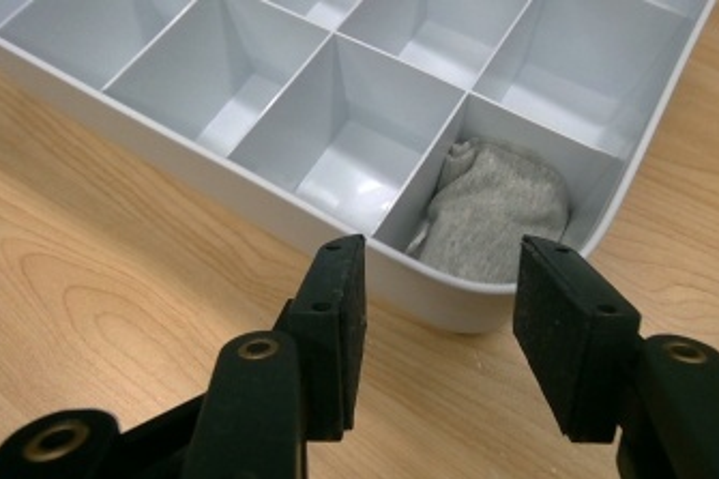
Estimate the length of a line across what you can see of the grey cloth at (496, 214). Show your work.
Real size ≈ 5.2 cm
Opposite edges: (437, 190), (556, 240)
Size in the image = √((556 - 437)² + (240 - 190)²) = 129 px
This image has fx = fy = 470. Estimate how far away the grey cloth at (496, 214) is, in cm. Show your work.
Distance from the camera = focal length · real size / size in the image = 470 · 5.2 / 129 = 18.9 cm
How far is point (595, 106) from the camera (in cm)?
23.7
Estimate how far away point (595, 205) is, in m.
0.158
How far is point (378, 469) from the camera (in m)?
0.180
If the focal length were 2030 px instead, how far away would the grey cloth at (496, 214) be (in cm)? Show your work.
Distance from the camera = focal length · real size / size in the image = 2030 · 5.2 / 129 = 81.8 cm
